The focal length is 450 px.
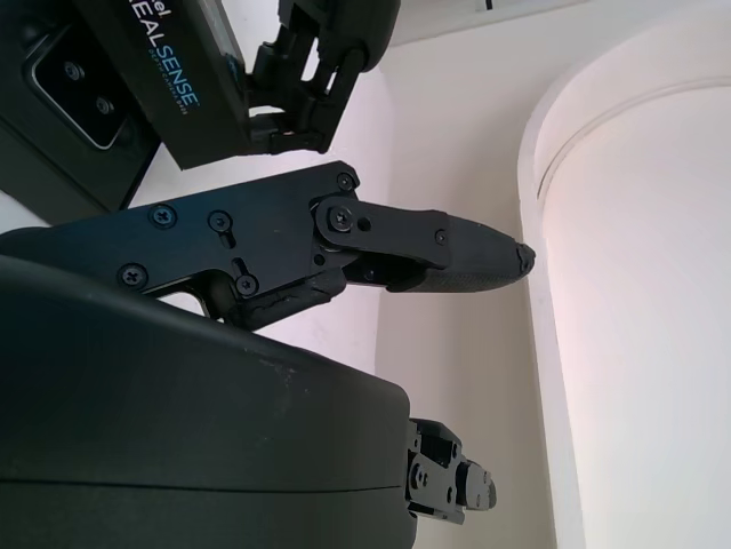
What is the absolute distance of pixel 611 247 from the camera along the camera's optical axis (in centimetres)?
90.8

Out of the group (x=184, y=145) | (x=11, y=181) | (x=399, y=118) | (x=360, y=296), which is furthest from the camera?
(x=399, y=118)

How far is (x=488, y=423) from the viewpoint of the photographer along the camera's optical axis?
0.86 metres

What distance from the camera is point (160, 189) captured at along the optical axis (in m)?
0.29

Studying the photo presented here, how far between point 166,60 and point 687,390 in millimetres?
879

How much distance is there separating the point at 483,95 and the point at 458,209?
14.04 inches

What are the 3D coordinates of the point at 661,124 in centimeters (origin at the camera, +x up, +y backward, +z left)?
(33.7, -98.9, -63.9)

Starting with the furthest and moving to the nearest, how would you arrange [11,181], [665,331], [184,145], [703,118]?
[703,118] → [665,331] → [184,145] → [11,181]

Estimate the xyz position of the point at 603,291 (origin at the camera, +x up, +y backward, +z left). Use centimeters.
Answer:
(-3.0, -87.4, -44.7)

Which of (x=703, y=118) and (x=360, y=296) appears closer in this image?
(x=360, y=296)

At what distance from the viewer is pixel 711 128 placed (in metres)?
0.95

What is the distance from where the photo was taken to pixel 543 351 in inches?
27.54

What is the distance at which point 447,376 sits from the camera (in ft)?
3.01

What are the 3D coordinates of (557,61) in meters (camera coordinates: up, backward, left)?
(0.562, -1.168, -0.480)

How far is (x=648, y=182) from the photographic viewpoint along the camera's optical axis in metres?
0.94

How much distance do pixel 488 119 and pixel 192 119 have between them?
1066 mm

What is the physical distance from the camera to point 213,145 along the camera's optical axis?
0.24 metres

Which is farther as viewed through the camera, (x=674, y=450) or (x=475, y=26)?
(x=475, y=26)

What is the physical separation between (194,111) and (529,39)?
49.93 inches

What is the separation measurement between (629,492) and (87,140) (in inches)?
33.44

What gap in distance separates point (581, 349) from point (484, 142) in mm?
574

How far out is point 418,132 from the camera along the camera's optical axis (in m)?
1.21
